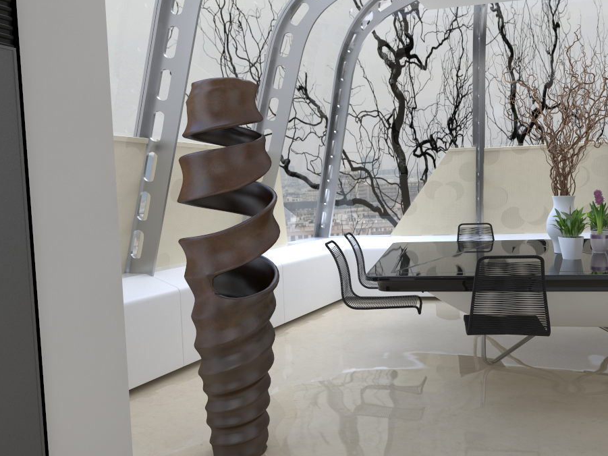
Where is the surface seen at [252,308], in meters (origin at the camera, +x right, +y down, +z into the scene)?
(-0.24, 0.38, 2.78)

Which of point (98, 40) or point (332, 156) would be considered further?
point (332, 156)

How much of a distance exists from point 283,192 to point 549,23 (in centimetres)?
330

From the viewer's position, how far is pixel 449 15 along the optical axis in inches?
250

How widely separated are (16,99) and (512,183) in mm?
5968

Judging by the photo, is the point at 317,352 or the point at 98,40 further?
the point at 317,352

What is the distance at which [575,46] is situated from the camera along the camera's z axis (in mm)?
6384

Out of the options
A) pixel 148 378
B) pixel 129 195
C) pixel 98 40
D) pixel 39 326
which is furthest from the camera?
pixel 129 195

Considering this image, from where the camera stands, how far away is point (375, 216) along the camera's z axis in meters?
7.47

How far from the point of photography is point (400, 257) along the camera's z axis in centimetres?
468

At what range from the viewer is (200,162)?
2735 mm

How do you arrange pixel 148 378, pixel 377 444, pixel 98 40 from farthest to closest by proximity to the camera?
pixel 148 378
pixel 377 444
pixel 98 40

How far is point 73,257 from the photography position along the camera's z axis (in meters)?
2.24

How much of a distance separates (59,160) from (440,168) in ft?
18.0

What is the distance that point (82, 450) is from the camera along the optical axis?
2.27 metres

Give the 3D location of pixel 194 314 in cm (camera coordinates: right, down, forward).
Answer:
(-53, 41, 285)

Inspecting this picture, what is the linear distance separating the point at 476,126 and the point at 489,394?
3916 millimetres

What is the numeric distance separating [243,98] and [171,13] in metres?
1.78

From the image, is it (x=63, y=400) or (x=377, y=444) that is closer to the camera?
(x=63, y=400)

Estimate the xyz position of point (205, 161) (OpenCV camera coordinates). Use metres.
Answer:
(-0.45, -0.30, 2.73)

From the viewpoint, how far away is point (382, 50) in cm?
675

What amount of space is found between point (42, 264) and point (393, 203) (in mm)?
5646

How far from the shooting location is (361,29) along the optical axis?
647 centimetres
